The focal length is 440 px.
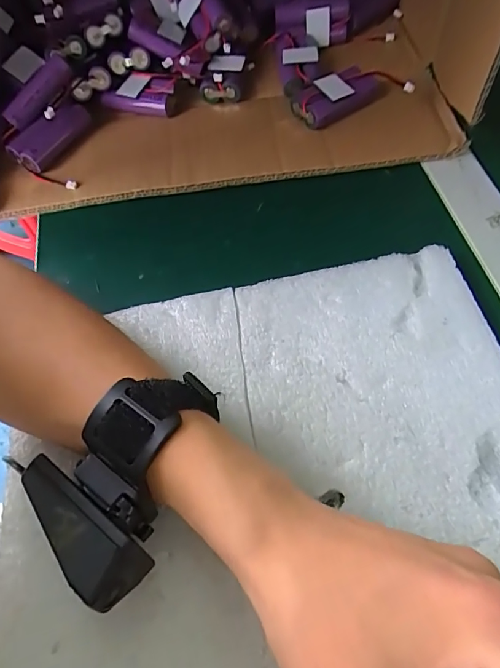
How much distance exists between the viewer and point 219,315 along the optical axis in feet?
0.89

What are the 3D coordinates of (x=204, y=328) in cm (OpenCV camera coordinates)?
(-2.8, -0.4, 26.6)

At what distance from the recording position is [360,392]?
0.24 m

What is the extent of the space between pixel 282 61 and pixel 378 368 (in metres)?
0.29

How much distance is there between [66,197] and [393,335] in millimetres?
261

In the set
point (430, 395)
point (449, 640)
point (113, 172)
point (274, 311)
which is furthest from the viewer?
point (113, 172)

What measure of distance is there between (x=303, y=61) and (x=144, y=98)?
0.459ft

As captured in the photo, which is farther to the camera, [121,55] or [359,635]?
[121,55]

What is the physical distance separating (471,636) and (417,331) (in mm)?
159

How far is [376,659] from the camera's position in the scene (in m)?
0.13

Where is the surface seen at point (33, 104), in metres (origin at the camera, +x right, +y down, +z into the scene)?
(-0.170, -0.179, 0.342)

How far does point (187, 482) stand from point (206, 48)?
14.34 inches

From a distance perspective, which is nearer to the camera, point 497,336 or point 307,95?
point 497,336

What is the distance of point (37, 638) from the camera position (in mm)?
196

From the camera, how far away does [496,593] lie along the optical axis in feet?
0.44

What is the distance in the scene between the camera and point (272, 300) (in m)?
0.28

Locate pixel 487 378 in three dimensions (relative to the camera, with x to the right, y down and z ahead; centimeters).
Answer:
(12.9, 2.4, 23.7)

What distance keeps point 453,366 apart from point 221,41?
326 millimetres

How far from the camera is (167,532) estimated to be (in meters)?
0.21

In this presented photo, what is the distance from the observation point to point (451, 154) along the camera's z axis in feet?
1.09

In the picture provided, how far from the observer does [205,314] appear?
27.3 centimetres

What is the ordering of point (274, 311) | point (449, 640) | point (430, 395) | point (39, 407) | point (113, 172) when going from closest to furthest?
point (449, 640) < point (39, 407) < point (430, 395) < point (274, 311) < point (113, 172)
